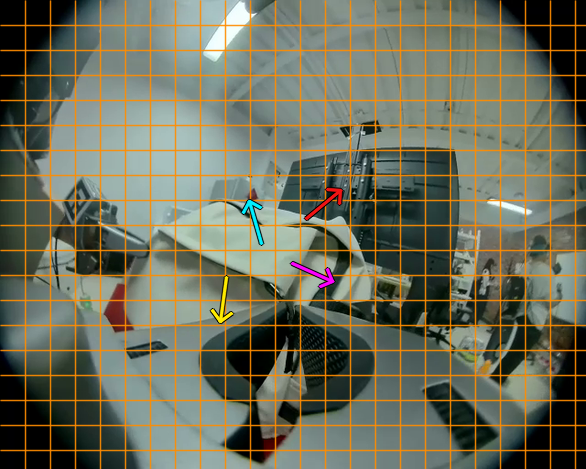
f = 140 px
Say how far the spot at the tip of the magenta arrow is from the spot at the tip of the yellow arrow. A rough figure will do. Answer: Roughly 124 millimeters in a straight line.
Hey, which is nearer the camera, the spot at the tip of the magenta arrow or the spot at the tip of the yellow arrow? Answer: The spot at the tip of the yellow arrow is closest.
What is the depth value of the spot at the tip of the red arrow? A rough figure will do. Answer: 709 millimeters, roughly.
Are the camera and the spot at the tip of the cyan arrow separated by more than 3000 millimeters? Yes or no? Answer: no
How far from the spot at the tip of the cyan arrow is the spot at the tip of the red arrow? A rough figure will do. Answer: Just about 1307 millimeters.
